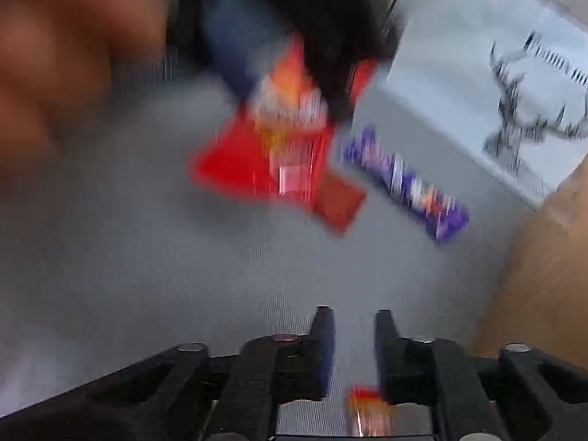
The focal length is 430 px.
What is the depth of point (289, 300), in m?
0.264
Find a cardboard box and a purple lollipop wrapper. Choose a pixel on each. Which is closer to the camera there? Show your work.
Cardboard box: at (583, 259), depth ≈ 22.2 cm
Purple lollipop wrapper: at (443, 215), depth ≈ 35.4 cm
Depths: 22.2 < 35.4
Answer: cardboard box
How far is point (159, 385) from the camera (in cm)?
7.6
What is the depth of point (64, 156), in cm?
25.2
